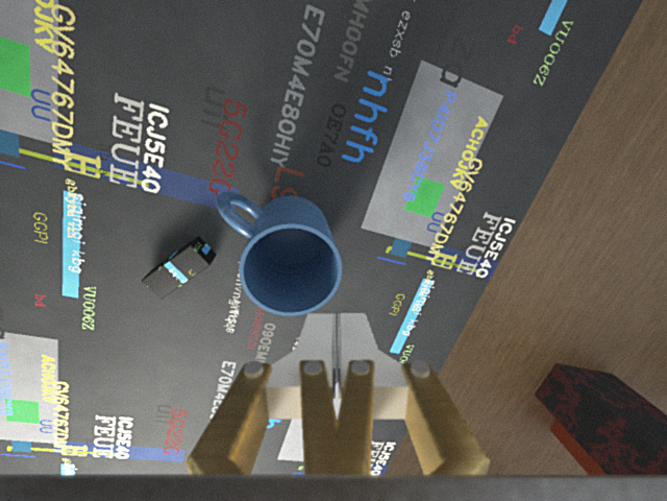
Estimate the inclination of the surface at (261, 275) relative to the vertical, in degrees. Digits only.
0
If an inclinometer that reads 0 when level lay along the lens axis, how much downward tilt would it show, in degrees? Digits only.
67
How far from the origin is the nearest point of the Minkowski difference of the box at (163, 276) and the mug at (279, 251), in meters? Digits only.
0.042
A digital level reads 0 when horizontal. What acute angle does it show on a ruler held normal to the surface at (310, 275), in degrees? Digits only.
0
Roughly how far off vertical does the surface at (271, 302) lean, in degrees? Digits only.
0
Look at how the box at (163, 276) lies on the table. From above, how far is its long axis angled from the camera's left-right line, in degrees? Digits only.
34
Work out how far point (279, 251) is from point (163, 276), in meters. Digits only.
0.111
